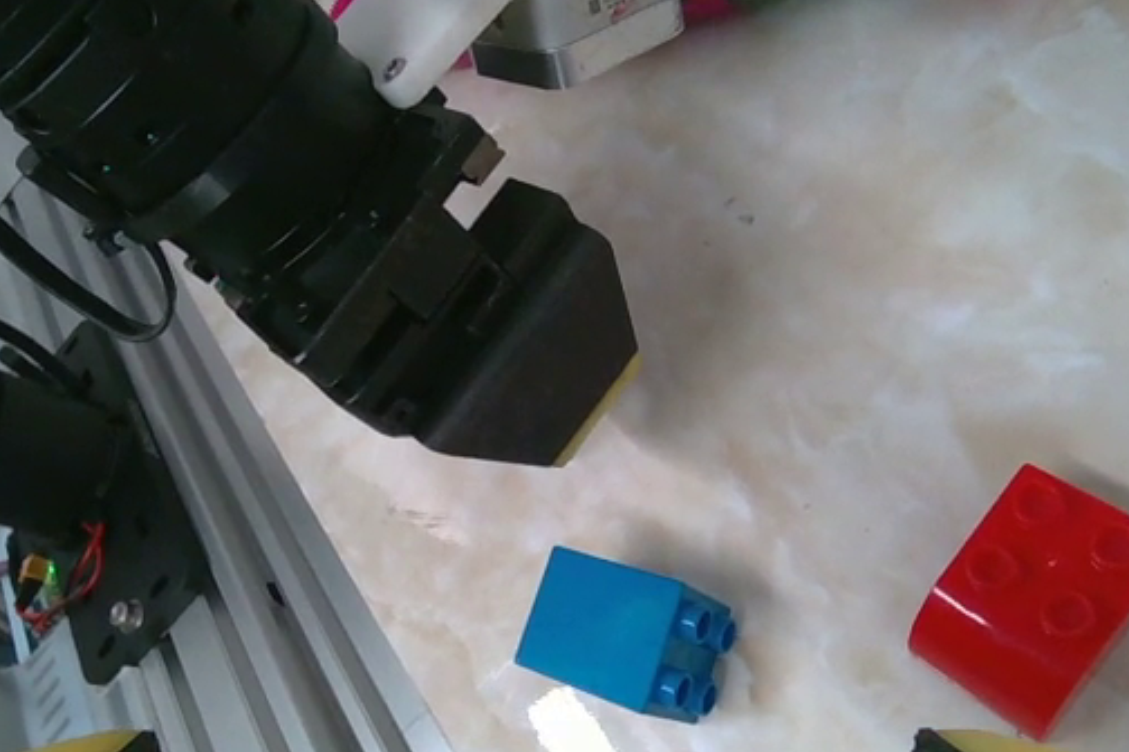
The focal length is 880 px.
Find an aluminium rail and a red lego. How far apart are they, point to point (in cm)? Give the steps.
Aluminium rail: at (357, 726), depth ≈ 28.8 cm
Red lego: at (1044, 591), depth ≈ 17.6 cm
Difference in the image plane ≈ 17.3 cm
Depth difference = 28.8 − 17.6 = 11.2 cm
Distance = √(difference in the image plane² + depth difference²) = √(17.3² + 11.2²) = 20.6 cm
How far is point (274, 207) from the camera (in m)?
0.174
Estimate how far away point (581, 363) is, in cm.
20.2
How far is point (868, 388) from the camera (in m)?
0.229
